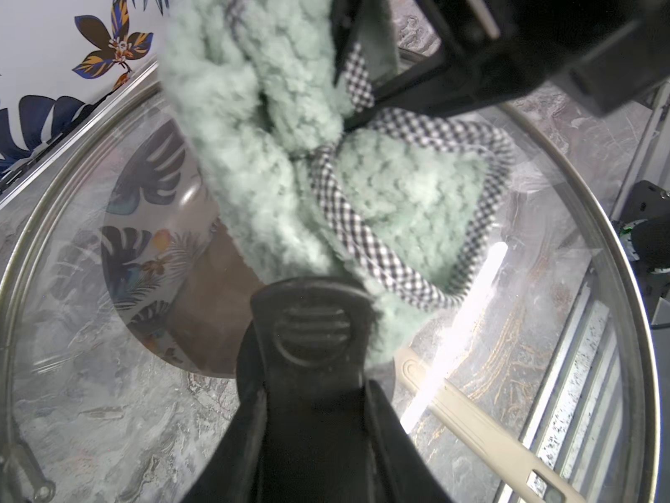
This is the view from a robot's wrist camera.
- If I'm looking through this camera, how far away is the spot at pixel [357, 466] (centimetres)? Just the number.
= 7.5
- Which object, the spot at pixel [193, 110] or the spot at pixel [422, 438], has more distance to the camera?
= spot at pixel [422, 438]
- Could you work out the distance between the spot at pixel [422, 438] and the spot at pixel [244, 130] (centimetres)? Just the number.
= 37.9
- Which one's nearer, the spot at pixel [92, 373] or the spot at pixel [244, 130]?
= spot at pixel [244, 130]
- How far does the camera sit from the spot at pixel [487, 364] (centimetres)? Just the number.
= 37.1
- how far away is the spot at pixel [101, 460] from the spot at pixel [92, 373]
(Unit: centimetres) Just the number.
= 9.1
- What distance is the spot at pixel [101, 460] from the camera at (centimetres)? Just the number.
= 31.5
